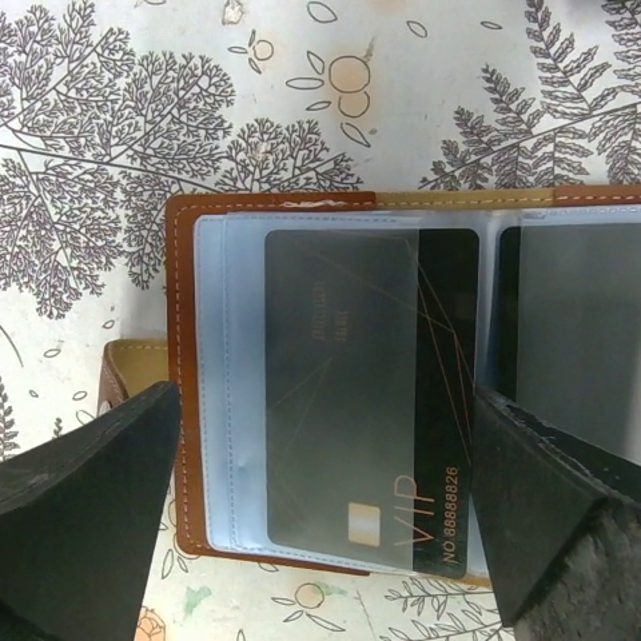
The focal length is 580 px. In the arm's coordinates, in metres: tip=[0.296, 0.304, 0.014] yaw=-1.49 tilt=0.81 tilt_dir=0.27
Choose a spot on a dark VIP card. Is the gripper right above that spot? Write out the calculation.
Dark VIP card: at (369, 290)
Spot straight below the gripper: (318, 397)
Gap right in the picture ≈ 0.013 m
Gap up in the picture ≈ 0.027 m
Picture right, in the arm's axes = (cos(yaw), sin(yaw)) = (cos(-1.49), sin(-1.49)) = (0.081, -0.997)
Picture up, in the arm's axes = (-sin(yaw), cos(yaw)) = (0.997, 0.081)
Move = gap right × picture right + gap up × picture up = 0.013 × (0.081, -0.997) + 0.027 × (0.997, 0.081) = (0.028, -0.011) m
Goal = tip + move = (0.296, 0.304) + (0.028, -0.011) = (0.324, 0.293) m
Length of the move = √(0.028² + (-0.011)²) = 0.030 m
Lined up (within 0.02 m)? 0.030 ≥ 0.02, so no
